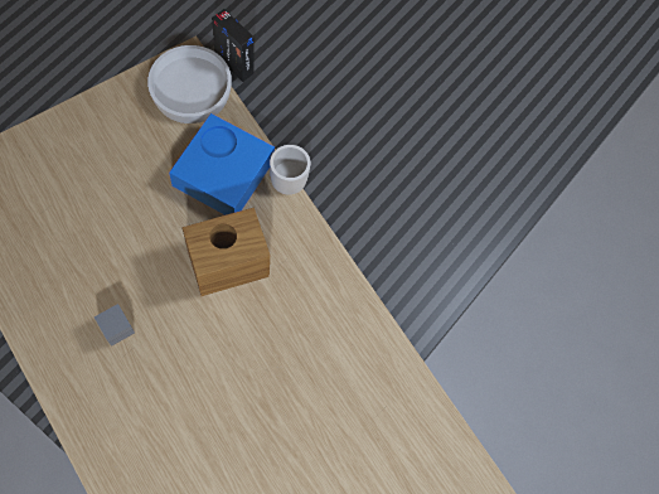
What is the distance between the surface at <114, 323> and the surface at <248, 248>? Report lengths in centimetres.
17.1 cm
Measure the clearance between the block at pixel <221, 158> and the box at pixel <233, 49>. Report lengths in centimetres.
7.8 cm
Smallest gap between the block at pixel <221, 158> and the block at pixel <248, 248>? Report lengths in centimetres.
2.1 cm
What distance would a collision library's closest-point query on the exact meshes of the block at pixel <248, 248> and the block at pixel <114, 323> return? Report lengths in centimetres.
8.7 cm
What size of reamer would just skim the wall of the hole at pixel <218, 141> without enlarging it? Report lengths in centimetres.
4.3 cm
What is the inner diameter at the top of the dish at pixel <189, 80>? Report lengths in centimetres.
9.6 cm
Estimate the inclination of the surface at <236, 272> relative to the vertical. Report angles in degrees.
0°
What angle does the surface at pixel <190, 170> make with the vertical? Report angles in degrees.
90°
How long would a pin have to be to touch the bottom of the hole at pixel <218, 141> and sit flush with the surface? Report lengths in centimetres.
0.5 cm
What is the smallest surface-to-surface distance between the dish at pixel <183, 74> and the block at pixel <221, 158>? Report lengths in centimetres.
1.0 cm
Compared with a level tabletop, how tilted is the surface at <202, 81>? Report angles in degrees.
0°
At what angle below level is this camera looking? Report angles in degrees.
67°
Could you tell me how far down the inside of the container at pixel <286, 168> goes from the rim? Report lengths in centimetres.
3.2 cm
